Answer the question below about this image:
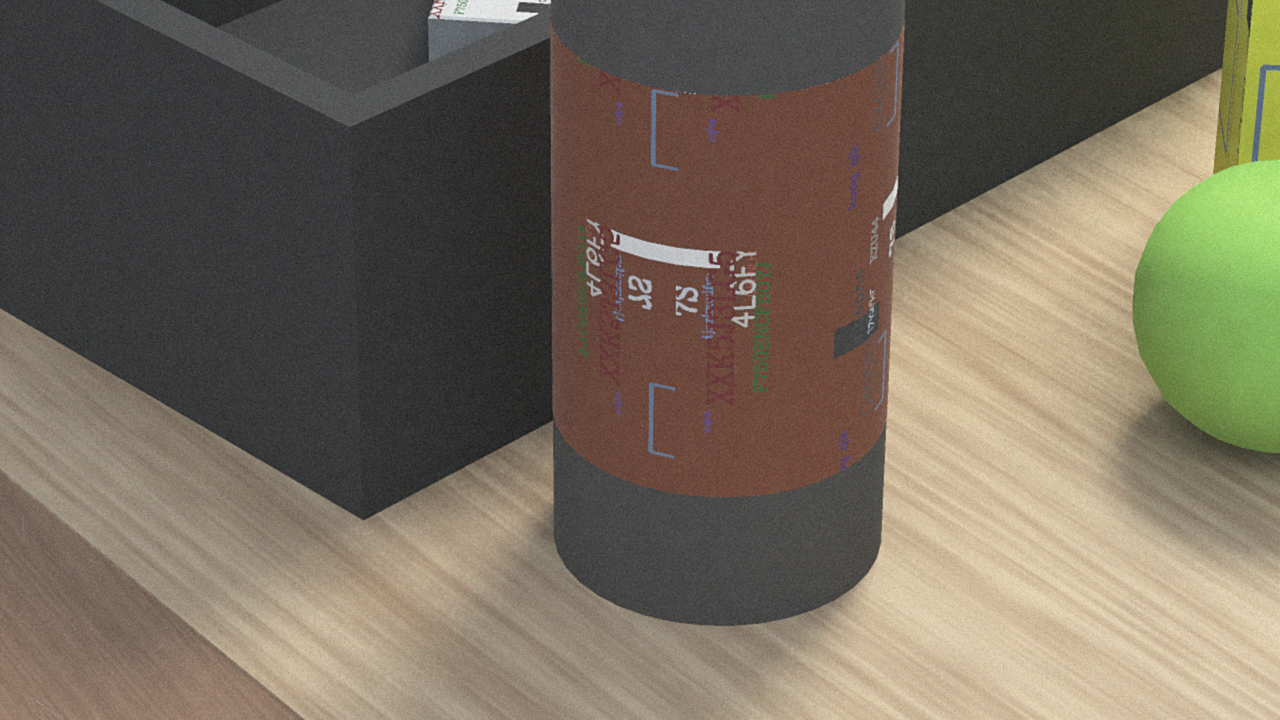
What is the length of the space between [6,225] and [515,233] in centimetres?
16.6

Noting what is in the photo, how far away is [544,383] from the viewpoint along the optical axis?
1.137m

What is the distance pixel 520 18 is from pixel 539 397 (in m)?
0.192

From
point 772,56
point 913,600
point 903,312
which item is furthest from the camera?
point 903,312

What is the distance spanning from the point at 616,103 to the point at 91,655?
202 millimetres

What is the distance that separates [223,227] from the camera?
1.098 meters

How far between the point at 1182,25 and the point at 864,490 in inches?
11.87

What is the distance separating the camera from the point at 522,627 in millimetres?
1061

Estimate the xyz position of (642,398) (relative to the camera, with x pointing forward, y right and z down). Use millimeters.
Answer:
(1031, 1, 10)

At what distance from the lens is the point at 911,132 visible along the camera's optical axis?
1.220 meters

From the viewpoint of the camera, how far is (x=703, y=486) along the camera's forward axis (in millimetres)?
1039

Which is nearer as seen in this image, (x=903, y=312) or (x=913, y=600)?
(x=913, y=600)

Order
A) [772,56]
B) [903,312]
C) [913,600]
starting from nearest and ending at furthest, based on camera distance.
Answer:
[772,56], [913,600], [903,312]

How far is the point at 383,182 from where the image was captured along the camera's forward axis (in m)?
1.058

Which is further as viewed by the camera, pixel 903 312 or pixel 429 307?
pixel 903 312

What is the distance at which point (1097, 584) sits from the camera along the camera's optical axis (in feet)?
3.540

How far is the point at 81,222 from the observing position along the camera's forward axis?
1148mm

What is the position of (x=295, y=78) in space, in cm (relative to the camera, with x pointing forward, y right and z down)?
(106.3, -8.9, -7.3)

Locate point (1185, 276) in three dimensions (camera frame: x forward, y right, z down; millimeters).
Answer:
(1101, 147, -22)

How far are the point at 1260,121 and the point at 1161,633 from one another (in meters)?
0.196

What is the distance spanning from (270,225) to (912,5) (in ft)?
0.727

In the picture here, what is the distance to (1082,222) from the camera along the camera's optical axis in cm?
124.5
